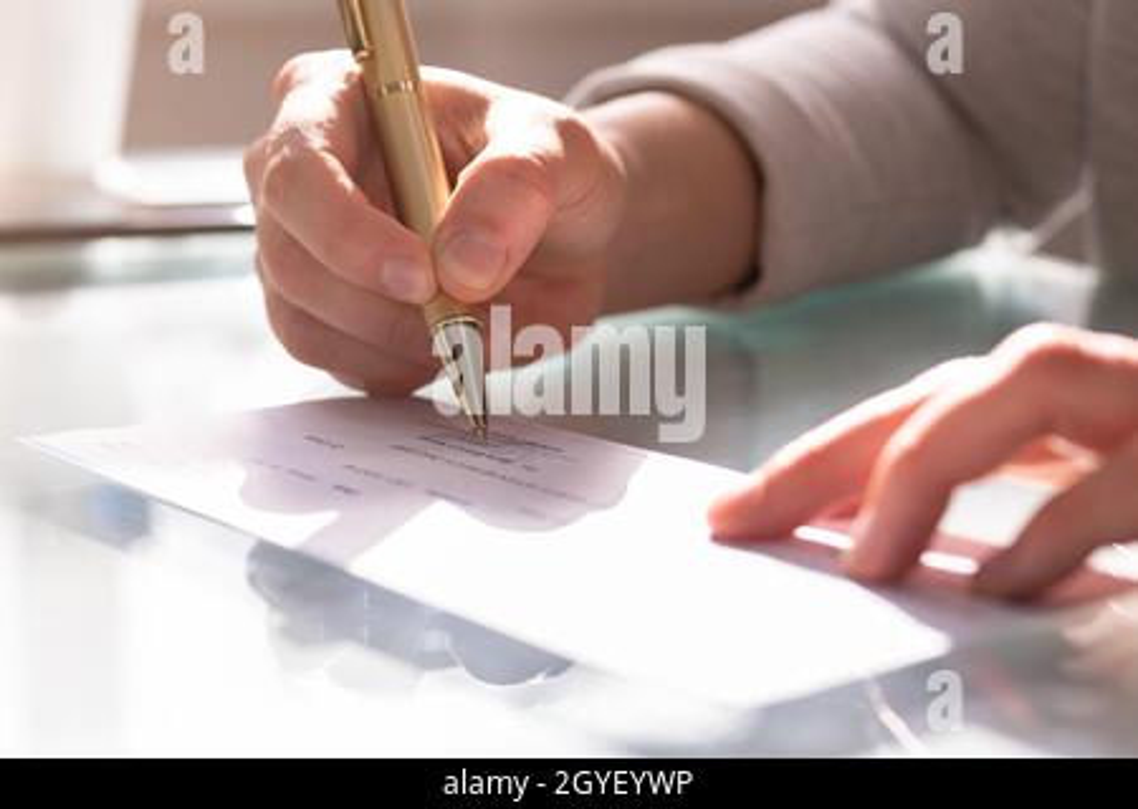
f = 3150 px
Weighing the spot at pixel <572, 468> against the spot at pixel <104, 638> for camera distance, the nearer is the spot at pixel <104, 638>.
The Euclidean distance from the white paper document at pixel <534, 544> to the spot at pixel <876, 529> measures 77 mm.
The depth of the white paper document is 676 mm.
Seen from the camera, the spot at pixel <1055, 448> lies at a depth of 656 mm.
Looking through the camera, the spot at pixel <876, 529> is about 645 mm away.
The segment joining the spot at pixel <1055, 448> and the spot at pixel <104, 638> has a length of 200 mm.
